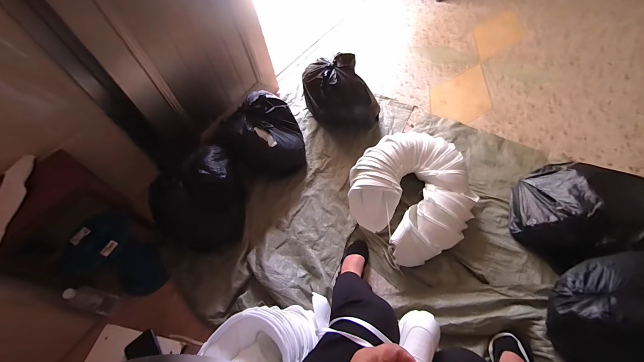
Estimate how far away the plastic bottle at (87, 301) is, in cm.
91.6
